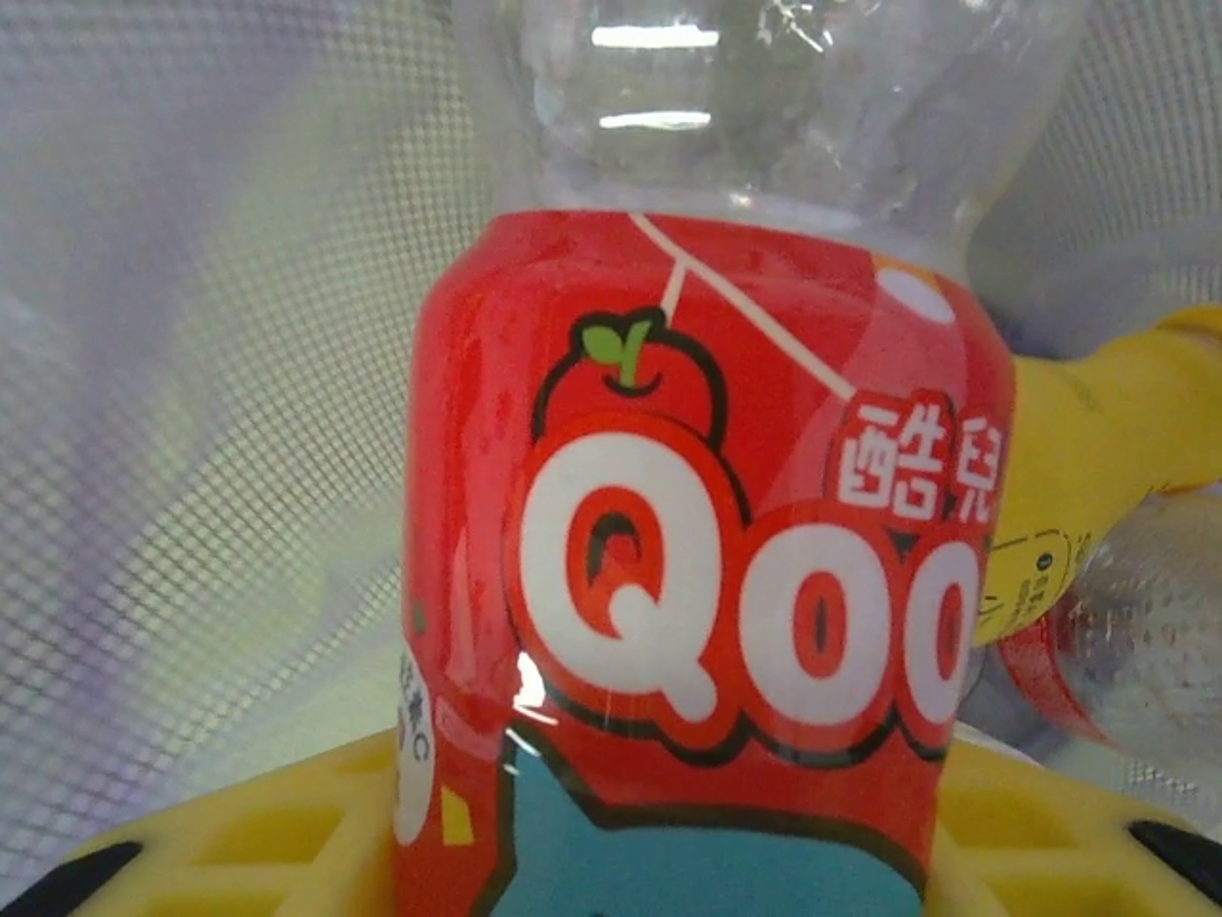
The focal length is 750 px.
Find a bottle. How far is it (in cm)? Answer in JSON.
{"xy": [715, 377], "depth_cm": 5.1}
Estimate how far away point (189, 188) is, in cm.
13.0
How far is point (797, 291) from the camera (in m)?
0.053
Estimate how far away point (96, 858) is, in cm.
6.1
